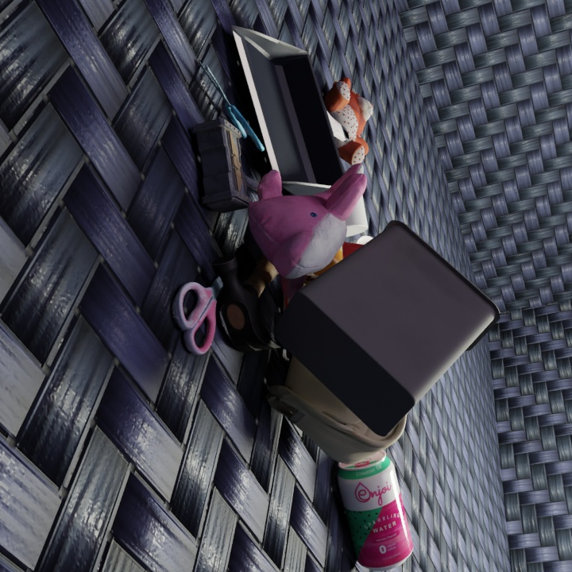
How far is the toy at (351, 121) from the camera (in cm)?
143.4
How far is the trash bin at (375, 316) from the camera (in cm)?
89.5
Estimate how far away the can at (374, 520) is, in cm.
110.4
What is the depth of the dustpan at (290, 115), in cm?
111.3
